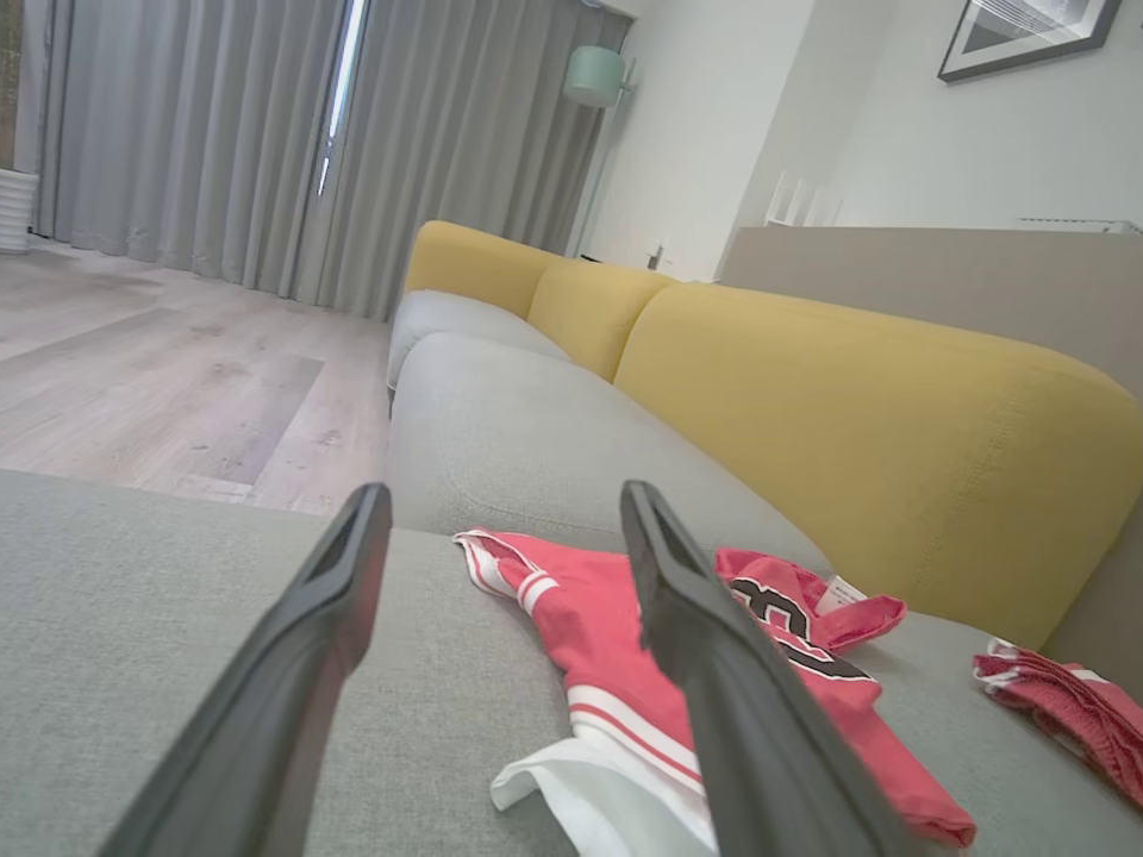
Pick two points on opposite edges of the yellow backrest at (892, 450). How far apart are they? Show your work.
Physical span: about 110.0 cm
Edge pixels: (622, 360), (1120, 526)
Span in pixels = sqrt((1120 - 622)^2 + (526 - 360)^2) = 525 px
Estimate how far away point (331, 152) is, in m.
3.232
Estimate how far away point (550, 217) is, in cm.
355.2
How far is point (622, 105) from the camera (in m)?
3.123
